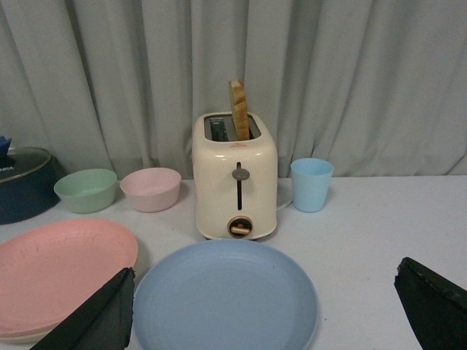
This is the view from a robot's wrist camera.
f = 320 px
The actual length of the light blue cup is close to 10.1 centimetres.
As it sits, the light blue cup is 8.3 centimetres tall.
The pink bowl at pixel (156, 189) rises 4.5 centimetres from the work surface.
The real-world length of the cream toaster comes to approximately 19.6 centimetres.
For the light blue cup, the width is 6.3 centimetres.
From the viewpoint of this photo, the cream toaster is 46.3 centimetres away.
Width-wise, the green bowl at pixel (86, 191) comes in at 10.4 centimetres.
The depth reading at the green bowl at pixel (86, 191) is 67.5 centimetres.
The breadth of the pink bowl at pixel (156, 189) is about 11.3 centimetres.
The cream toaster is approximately 12.6 centimetres in width.
